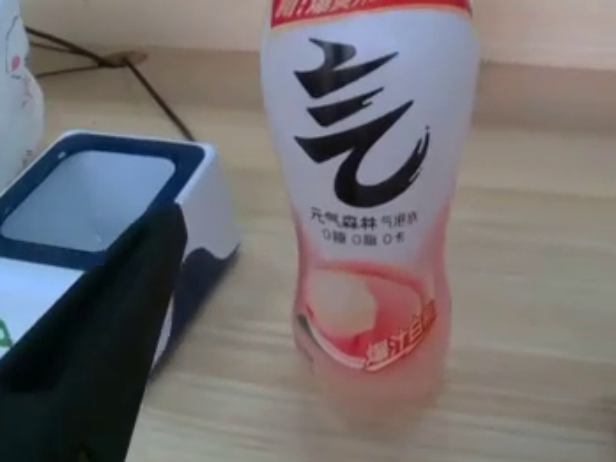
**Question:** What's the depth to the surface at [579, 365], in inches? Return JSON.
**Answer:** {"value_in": 10.1}

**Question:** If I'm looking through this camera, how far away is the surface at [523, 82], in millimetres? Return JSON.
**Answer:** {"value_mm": 487}

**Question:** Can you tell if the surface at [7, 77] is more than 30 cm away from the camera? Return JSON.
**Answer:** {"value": true}

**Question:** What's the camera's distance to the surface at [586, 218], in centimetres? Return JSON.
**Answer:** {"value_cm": 33.8}

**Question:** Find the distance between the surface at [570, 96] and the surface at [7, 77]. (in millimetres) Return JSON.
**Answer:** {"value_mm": 405}

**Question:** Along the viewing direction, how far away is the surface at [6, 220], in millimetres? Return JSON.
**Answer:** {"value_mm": 288}

